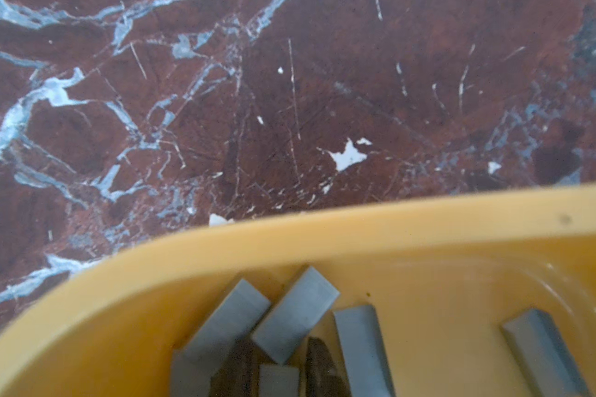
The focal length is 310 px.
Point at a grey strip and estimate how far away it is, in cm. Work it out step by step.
Pixel: (371, 383)
Edges: (344, 361), (385, 352)
Apparent size = √((385 − 344)² + (361 − 352)²) = 42 px
Physical size ≈ 1.3 cm
Distance = focal length × physical size ÷ apparent size = 310 × 1.3 ÷ 42 = 9.6 cm
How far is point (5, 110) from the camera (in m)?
0.110
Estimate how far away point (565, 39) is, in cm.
11.6
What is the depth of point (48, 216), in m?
0.107
